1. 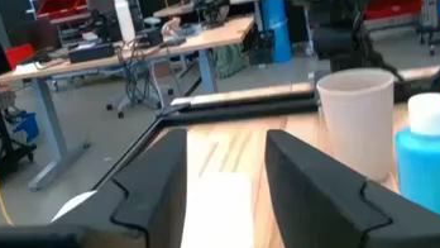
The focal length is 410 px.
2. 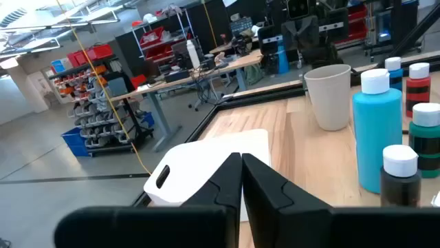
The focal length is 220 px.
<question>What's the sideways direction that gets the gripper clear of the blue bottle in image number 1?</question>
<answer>Left</answer>
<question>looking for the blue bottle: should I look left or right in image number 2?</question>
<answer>Right</answer>
